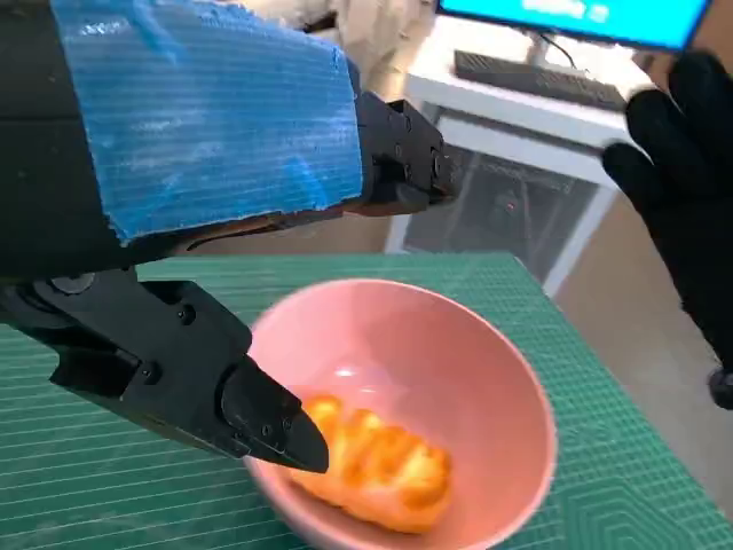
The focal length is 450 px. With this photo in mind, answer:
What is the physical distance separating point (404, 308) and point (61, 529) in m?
0.265

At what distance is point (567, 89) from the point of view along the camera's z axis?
1.004 meters

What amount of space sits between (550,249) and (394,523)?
4.072 ft

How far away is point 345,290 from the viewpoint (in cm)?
33.9

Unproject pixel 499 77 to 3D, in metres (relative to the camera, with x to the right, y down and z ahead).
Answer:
(0.305, -0.454, 1.011)

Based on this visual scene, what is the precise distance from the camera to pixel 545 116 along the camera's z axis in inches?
37.66

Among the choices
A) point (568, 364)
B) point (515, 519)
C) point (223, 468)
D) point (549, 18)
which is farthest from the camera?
point (549, 18)

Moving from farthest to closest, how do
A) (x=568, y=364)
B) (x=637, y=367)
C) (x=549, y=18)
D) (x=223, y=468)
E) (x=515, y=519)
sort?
(x=637, y=367), (x=549, y=18), (x=568, y=364), (x=223, y=468), (x=515, y=519)

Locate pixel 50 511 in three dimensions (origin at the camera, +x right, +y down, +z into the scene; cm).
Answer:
(-19.2, 14.3, 27.2)

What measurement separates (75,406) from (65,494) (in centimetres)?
6.7

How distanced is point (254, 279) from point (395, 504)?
0.283 meters

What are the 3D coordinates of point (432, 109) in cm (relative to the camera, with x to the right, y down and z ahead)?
(15.3, -38.3, 101.9)

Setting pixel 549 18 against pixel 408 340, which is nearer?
pixel 408 340

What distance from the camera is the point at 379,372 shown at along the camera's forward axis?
0.376m

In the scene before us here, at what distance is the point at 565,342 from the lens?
48.0 centimetres

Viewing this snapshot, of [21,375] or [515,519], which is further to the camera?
[21,375]

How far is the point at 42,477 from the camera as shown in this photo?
0.937 ft

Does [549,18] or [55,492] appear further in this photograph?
[549,18]

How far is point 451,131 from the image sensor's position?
3.393 feet

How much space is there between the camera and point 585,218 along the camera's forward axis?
4.082ft

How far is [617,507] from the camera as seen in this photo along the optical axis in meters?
0.340

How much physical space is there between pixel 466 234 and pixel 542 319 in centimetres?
88.5

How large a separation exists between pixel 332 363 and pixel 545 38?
1.122m
